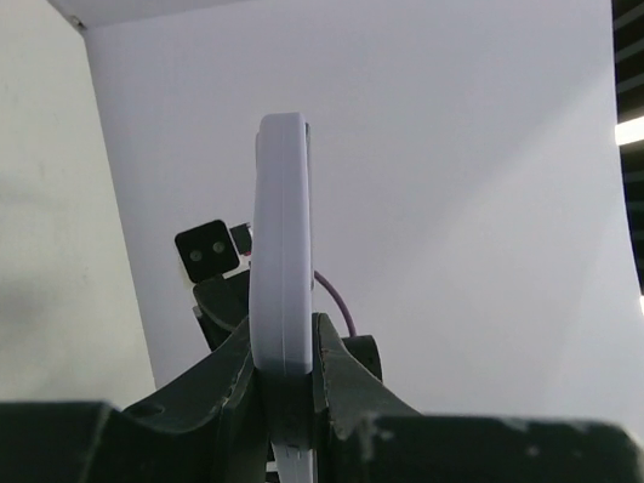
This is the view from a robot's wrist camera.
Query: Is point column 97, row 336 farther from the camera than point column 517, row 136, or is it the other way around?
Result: Point column 517, row 136 lies farther out.
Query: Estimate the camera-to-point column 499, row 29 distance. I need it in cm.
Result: 88.6 cm, roughly.
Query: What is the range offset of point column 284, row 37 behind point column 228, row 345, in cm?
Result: 73.7 cm, approximately.
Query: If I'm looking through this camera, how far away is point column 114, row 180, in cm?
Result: 81.5 cm from the camera.
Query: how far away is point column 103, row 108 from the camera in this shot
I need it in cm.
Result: Around 81.7 cm.
